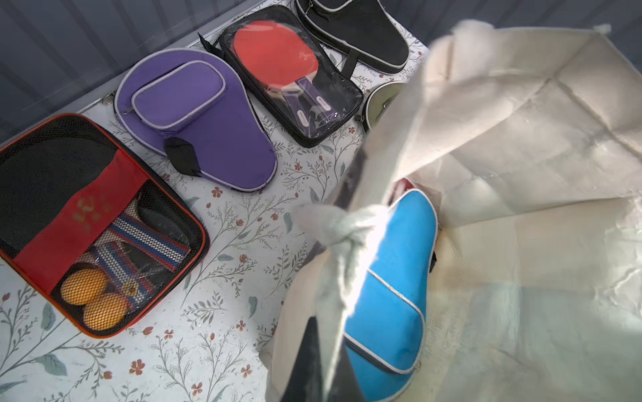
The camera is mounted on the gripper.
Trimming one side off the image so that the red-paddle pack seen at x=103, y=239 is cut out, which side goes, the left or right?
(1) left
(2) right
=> (1) left
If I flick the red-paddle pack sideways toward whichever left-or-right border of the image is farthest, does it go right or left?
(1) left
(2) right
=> (2) right
